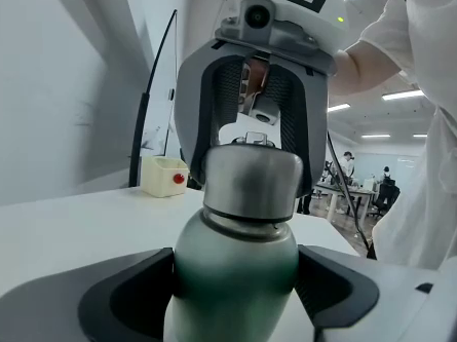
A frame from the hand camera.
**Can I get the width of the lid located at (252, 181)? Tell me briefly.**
For the lid located at (252, 181), the width is 5.1 centimetres.

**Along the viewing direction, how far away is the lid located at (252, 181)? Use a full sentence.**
The lid located at (252, 181) is at a depth of 7.4 centimetres.

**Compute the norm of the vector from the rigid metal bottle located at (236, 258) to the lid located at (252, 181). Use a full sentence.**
A string stretched from the rigid metal bottle located at (236, 258) to the lid located at (252, 181) would measure 3.9 centimetres.

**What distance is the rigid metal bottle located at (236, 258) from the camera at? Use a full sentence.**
From the lens, the rigid metal bottle located at (236, 258) is about 7.1 centimetres away.

